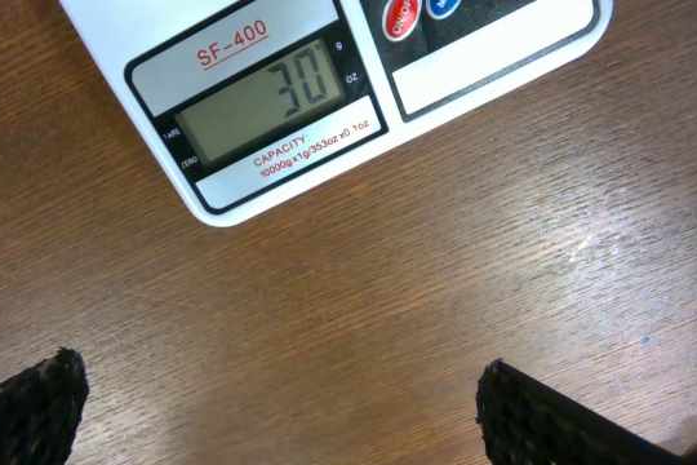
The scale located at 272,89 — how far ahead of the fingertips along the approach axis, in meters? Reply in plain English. The along-axis distance from the fingertips to the scale located at 272,89 works out to 0.069m.
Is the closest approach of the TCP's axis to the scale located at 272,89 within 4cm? no
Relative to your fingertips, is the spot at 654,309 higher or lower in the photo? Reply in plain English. In the photo, the spot at 654,309 appears higher than the fingertips.
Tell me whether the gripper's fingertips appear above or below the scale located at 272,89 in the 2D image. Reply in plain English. The gripper's fingertips appear below the scale located at 272,89 in the 2D image.
